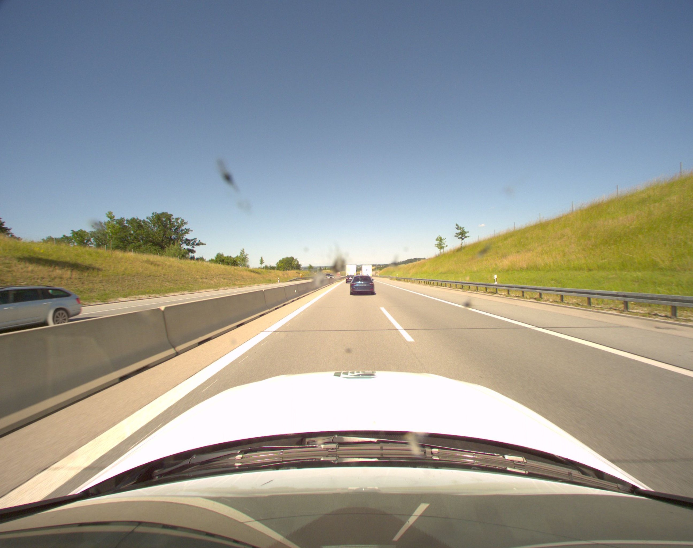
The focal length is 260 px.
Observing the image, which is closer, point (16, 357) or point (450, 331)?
point (16, 357)

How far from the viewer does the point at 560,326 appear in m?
7.08

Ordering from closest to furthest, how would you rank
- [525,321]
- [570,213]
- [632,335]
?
[632,335], [525,321], [570,213]

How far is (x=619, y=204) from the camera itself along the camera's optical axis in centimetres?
2127

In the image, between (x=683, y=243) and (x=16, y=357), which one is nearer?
(x=16, y=357)

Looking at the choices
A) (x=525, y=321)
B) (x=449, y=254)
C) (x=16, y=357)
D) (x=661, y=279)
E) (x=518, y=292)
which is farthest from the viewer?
(x=449, y=254)

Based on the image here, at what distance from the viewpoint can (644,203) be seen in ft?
59.3

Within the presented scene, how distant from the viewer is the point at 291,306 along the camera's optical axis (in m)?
13.1

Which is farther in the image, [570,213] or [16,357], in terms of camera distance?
[570,213]

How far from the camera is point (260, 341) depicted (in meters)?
6.02

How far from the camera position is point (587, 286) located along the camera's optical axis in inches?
494

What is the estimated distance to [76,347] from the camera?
3.58 m

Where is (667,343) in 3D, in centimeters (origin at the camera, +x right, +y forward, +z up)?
(658, 540, -145)

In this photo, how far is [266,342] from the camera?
19.1 ft

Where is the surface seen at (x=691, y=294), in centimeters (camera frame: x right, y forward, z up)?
(1127, 860, -73)

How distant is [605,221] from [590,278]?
10.7m

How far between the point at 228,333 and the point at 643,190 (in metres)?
31.6

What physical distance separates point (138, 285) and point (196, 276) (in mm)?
11615

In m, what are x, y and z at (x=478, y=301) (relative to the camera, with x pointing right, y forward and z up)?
(6.71, 13.71, -1.51)

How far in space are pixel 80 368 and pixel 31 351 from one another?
633 millimetres

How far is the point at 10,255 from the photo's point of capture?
1973cm

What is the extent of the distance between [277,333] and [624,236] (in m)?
19.7

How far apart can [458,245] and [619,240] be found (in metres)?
35.9
